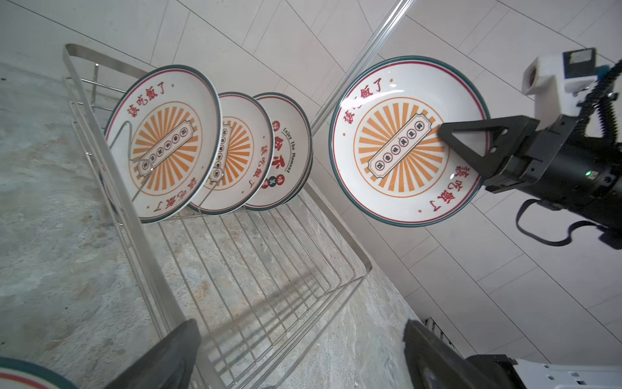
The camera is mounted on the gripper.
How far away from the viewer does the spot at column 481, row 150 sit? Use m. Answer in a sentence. From the lens, the spot at column 481, row 150 is about 0.269 meters away.
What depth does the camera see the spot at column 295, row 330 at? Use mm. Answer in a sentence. The camera is separated from the spot at column 295, row 330 by 327 millimeters.
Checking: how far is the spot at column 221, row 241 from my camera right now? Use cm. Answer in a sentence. The camera is separated from the spot at column 221, row 241 by 35.0 centimeters.
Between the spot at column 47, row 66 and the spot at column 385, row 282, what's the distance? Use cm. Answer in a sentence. The estimated distance from the spot at column 385, row 282 to the spot at column 47, row 66 is 84.6 centimeters.
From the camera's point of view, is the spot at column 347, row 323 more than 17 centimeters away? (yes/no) Yes
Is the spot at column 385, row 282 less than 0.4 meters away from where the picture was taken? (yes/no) No
